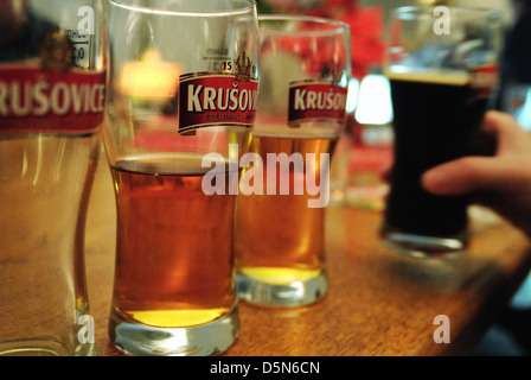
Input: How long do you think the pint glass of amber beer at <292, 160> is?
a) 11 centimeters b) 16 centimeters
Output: b
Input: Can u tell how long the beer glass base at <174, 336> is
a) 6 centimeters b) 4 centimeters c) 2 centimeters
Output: a
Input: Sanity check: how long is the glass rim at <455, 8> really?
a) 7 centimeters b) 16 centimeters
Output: a
